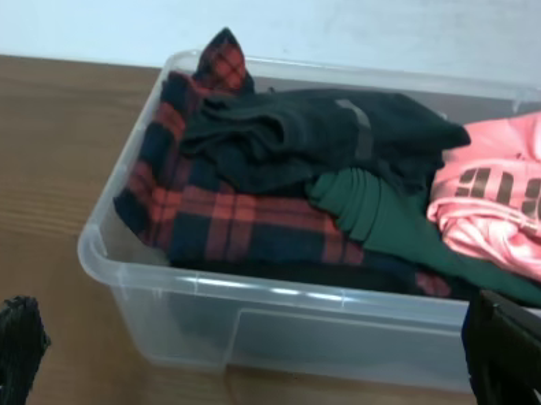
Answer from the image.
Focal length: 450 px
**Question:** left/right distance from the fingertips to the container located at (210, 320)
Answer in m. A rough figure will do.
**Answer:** About 0.02 m left.

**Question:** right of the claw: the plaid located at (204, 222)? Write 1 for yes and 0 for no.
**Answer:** 0

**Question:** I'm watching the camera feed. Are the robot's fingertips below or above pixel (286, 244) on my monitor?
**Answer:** The robot's fingertips appear below pixel (286, 244) in the photo.

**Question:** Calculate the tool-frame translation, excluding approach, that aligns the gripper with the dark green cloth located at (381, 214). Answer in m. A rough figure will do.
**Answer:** Go 0.09 m right and 0.09 m down.

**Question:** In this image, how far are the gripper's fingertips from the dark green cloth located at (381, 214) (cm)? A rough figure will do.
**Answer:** Estimated at 23 cm.

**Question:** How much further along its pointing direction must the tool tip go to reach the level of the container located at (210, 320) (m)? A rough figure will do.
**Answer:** Something like 0.14 m.

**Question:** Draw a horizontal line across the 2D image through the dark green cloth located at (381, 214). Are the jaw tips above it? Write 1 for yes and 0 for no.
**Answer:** 0.

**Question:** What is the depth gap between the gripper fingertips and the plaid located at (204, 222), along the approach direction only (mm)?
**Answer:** Around 180 mm to go.

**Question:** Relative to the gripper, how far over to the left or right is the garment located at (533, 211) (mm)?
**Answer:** Should be 194 mm right.

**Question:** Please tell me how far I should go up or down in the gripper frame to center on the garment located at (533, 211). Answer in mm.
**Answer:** Move the gripper 88 mm down.

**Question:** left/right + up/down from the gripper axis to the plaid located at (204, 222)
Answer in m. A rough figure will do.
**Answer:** Move 0.03 m left and 0.10 m down.

